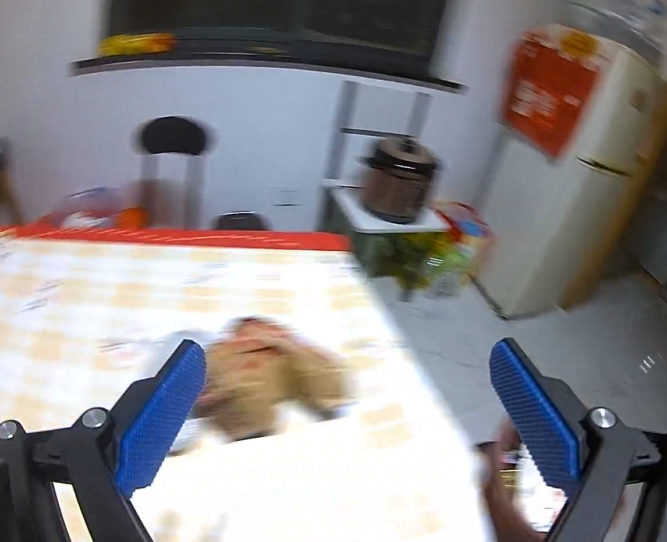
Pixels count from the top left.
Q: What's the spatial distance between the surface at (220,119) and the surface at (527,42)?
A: About 53.7 inches, straight-line.
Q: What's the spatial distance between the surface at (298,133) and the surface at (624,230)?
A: About 65.5 inches, straight-line.
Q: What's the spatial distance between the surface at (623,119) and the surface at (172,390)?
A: About 61.6 inches, straight-line.
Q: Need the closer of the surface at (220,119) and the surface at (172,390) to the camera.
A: Pretty sure it's the surface at (172,390).
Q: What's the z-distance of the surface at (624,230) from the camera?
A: Its depth is about 54.3 inches.
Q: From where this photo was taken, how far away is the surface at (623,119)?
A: Approximately 37.5 inches.
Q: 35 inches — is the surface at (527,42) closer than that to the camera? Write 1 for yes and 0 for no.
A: 0
